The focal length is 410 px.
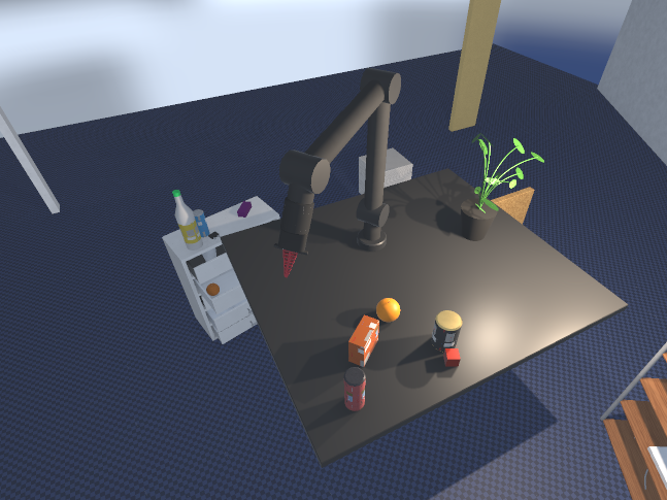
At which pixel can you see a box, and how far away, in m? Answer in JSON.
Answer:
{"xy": [363, 340], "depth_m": 1.124}

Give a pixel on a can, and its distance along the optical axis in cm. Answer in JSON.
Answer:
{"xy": [445, 330], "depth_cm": 112.8}

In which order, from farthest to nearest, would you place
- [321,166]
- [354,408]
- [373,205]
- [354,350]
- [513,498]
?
1. [513,498]
2. [373,205]
3. [354,350]
4. [354,408]
5. [321,166]

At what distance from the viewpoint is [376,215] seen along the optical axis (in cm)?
143.3

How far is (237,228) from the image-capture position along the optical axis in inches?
82.27

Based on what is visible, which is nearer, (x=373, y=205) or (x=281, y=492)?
(x=373, y=205)

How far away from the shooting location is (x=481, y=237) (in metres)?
1.554

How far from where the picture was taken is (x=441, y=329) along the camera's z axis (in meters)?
1.135

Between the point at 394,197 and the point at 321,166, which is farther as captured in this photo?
the point at 394,197

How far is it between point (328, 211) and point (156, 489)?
139.3 cm

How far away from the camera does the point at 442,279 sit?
1416 mm

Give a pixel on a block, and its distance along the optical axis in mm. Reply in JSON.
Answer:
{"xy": [452, 357], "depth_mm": 1140}

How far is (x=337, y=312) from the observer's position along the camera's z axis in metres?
1.324

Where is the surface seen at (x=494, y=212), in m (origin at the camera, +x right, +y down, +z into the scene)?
(0.585, -0.135, 1.495)

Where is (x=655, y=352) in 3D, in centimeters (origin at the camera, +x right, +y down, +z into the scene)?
(173.8, 55.0, 215.7)

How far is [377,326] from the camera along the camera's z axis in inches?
46.43

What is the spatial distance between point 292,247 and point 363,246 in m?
0.531

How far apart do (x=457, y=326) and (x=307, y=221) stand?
1.660 ft

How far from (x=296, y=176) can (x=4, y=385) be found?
7.201 feet

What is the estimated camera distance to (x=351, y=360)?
117.8 centimetres
